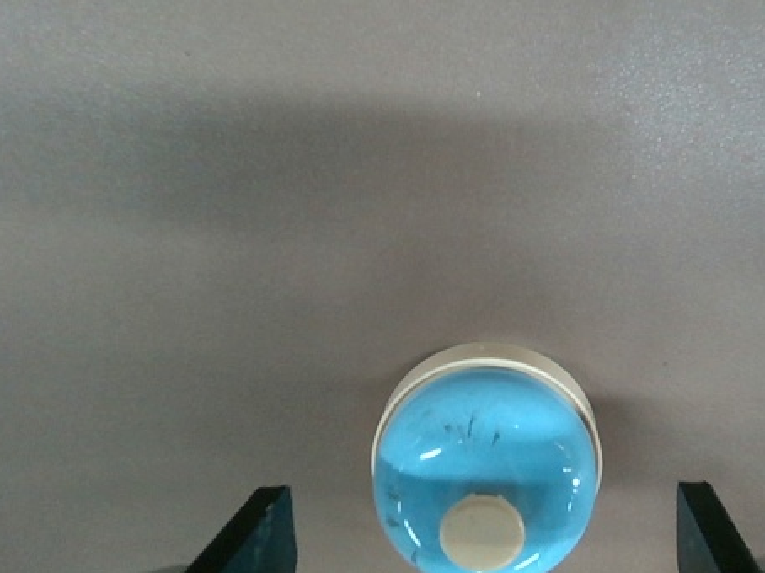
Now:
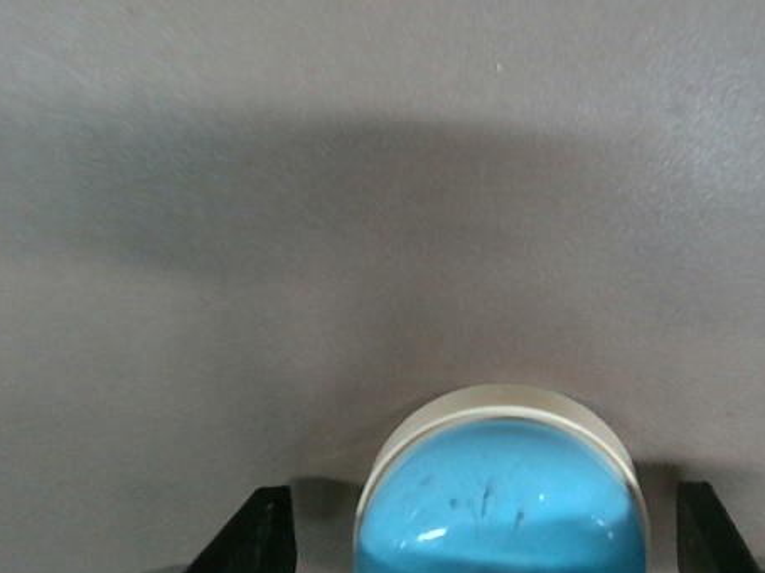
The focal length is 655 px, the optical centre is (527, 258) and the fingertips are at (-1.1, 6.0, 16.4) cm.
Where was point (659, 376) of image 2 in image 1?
[609, 335]
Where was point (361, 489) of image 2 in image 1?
[376, 426]
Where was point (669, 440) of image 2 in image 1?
[617, 385]
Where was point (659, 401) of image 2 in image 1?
[610, 355]
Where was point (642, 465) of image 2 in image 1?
[597, 406]
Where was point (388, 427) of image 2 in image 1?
[396, 377]
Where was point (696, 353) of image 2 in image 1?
[640, 316]
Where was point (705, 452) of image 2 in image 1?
[647, 394]
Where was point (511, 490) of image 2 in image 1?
[490, 418]
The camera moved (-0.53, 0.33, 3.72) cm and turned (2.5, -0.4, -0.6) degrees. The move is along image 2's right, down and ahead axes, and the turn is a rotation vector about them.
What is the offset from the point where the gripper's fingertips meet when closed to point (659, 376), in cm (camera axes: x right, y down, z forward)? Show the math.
Match in image 1: (609, 335)
Lens distortion: small
Without the rotation = (609, 335) rotated by (-2.5, 0.4, 0.6) degrees = (613, 365)
Parallax in x = 613 - 659 = -46 px
Pixels from centre = 613 - 527 = 86 px
Depth = (focal length * move right - pixels from centre * move ahead) / parallax = (655 * (-0.53) - 86 * 3.72) / (-46) = (-347.15 - 319.92) / (-46) = -667.07 / (-46) = 14.5 cm
Right of the camera = (x - centre x) * depth / focal length = (659 - 527) * 14.5 / 655 = 2.9 cm
Down from the camera = (y - centre y) * depth / focal length = (376 - 258) * 14.5 / 655 = 2.6 cm
From the fingertips = (right, down, depth) - fingertips = (2.9, 2.6, 14.5) - (-1.1, 6.0, 16.4) = (4.0, -3.4, -1.9) cm
Is that point where the fingertips would close? no
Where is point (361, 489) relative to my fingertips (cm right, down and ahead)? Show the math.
Match in image 1: (376, 426)
Lens distortion: small
Without the rotation = (376, 426) rotated by (-2.5, 0.4, 0.6) degrees = (377, 455)
Parallax in y = 455 - 489 = -34 px
Pixels from centre = 455 - 258 = 197 px
Depth = (focal length * move down - pixels from centre * move ahead) / parallax = (655 * 0.33 - 197 * 3.72) / (-34) = (216.15 - 732.84) / (-34) = -516.69 / (-34) = 15.2 cm
Right of the camera = (x - centre x) * depth / focal length = (361 - 527) * 15.2 / 655 = -3.9 cm
Down from the camera = (y - centre y) * depth / focal length = (489 - 258) * 15.2 / 655 = 5.4 cm
From the fingertips = (right, down, depth) - fingertips = (-3.9, 5.4, 15.2) - (-1.1, 6.0, 16.4) = (-2.8, -0.6, -1.2) cm
Is that point where the fingertips would close? maybe
